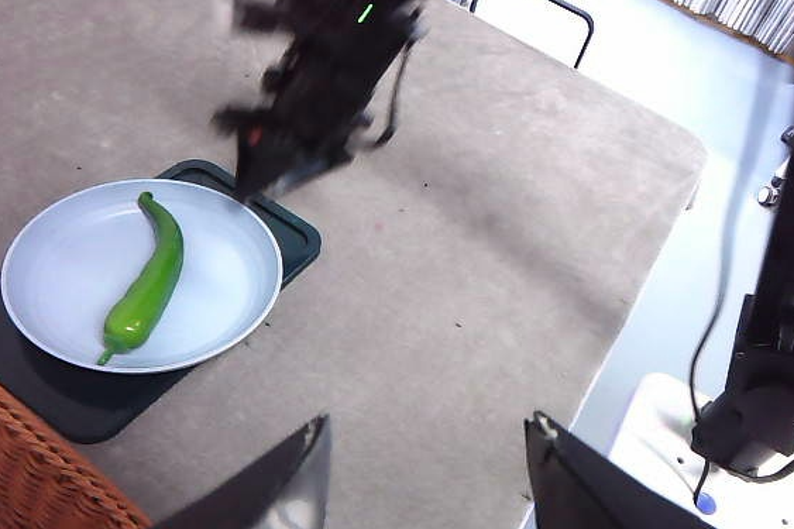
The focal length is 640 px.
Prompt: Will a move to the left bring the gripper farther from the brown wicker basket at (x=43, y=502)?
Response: no

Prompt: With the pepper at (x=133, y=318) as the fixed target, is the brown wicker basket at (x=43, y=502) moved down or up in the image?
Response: up

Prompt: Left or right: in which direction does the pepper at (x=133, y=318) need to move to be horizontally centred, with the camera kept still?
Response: right

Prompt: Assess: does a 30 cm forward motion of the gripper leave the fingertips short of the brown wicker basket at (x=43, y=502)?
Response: no

